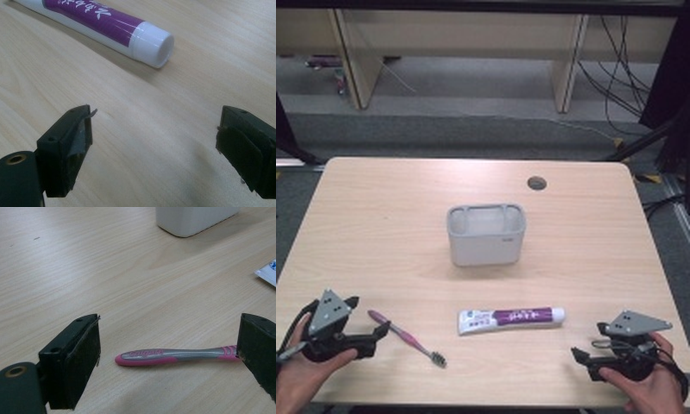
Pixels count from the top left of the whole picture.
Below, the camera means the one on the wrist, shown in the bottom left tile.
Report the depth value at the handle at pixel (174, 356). Close to 14.1 centimeters.
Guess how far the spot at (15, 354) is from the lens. About 16.2 centimeters from the camera.
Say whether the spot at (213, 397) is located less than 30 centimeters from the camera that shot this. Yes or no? yes
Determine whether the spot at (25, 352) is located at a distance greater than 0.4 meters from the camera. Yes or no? no
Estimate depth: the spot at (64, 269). The depth is 22.9 centimeters.
